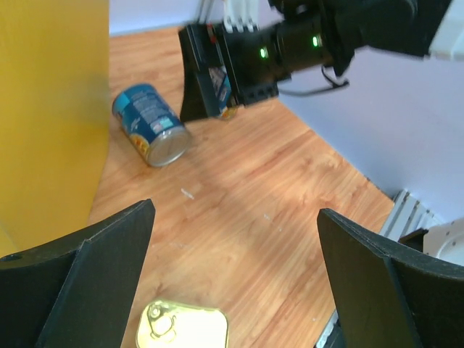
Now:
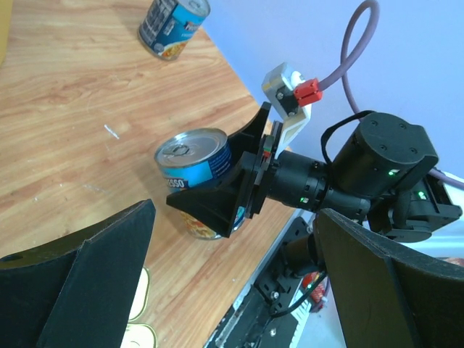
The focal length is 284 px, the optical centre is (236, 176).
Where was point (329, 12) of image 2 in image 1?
hidden
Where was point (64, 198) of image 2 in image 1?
[156, 256]
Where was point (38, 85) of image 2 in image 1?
[131, 168]
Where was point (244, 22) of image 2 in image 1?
hidden
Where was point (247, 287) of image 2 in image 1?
[330, 326]
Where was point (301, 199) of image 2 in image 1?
moved
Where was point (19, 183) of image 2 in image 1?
hidden
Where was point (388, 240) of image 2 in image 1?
on the gripper
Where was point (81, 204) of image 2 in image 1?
[169, 260]
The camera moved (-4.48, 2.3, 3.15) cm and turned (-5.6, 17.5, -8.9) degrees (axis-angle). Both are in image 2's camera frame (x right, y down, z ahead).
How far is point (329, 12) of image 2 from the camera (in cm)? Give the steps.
Same point in image 1: hidden, so can't triangulate
Depth by eye ~ 58.6 cm
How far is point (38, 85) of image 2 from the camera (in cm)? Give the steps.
Same point in image 1: (131, 168)
Lens distortion: small
With the camera's turn undone = (131, 168) rotated by (5.6, -17.5, 8.9) degrees = (20, 109)
Disparity in y = 109 - 85 = 24 px
Pixels from centre = 109 - 176 = -67 px
Depth = (focal length * move down - pixels from centre * move ahead) / disparity = (284 * 2.3 - (-67) * 3.15) / 24 = (653.2 - (-211.05)) / 24 = 864.25 / 24 = 36.0 cm
